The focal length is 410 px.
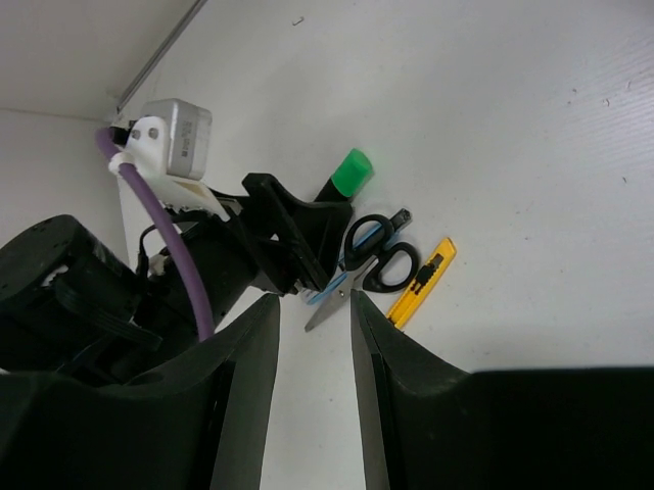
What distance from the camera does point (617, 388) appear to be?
32 mm

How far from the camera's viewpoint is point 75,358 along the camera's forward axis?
20.3 cm

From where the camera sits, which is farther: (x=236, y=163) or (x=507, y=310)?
(x=236, y=163)

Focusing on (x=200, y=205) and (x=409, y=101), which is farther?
(x=409, y=101)

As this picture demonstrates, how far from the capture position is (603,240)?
22.8 cm

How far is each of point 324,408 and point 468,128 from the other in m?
0.29

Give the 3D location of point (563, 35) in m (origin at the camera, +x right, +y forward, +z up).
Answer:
(0.138, 0.234, 0.125)

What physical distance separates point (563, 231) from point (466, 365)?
0.12 meters

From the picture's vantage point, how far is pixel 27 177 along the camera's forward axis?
2.261 ft

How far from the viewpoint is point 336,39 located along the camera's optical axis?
354mm

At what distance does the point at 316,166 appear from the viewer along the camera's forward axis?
381 mm

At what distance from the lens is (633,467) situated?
0.03 m

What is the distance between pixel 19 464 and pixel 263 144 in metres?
0.43

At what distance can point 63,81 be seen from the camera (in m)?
0.63

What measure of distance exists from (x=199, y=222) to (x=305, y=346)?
194mm

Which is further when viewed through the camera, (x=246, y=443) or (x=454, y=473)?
(x=246, y=443)

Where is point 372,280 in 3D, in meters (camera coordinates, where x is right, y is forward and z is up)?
(0.036, 0.330, -0.026)

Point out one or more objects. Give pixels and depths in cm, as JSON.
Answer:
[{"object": "yellow-black cutter", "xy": [421, 283], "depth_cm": 30.2}]
